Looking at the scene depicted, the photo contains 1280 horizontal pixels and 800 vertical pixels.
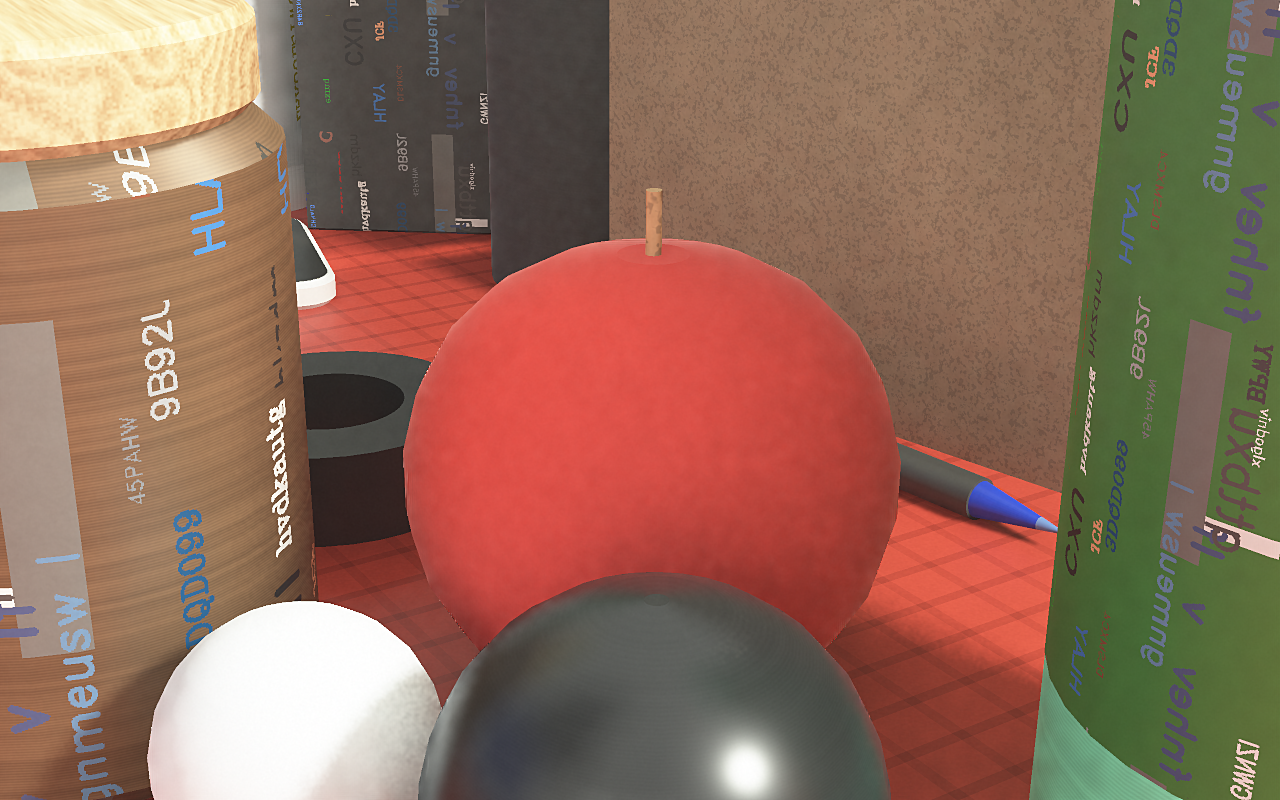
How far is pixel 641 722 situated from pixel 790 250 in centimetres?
22.8

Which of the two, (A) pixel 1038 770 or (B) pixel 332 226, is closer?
(A) pixel 1038 770

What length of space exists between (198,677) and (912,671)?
4.97 inches

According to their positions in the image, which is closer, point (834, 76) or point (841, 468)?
point (841, 468)

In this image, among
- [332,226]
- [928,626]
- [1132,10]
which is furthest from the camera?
[332,226]

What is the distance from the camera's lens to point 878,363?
383mm

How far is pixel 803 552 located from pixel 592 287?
0.050m

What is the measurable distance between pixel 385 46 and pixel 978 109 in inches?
9.13

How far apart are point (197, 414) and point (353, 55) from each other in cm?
30.9

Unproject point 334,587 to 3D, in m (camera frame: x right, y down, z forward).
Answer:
(-0.057, 0.035, 0.315)

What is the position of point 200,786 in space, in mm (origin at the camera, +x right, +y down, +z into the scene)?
(-55, 49, 212)

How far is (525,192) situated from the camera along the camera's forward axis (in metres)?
0.466

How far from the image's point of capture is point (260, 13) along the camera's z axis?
1.757 feet

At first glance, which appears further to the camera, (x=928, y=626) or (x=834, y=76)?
(x=834, y=76)

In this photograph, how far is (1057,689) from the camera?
8.12 inches

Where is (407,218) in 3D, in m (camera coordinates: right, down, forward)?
(-0.074, -0.058, 0.538)

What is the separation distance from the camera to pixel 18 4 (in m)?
0.236

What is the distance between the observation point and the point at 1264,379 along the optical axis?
16.6 cm

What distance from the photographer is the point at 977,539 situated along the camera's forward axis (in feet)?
1.102

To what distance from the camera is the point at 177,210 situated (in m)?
0.222

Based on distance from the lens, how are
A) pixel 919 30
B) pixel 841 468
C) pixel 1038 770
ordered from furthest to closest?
pixel 919 30 → pixel 841 468 → pixel 1038 770

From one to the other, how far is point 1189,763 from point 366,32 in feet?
1.293

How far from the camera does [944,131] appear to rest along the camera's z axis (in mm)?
354
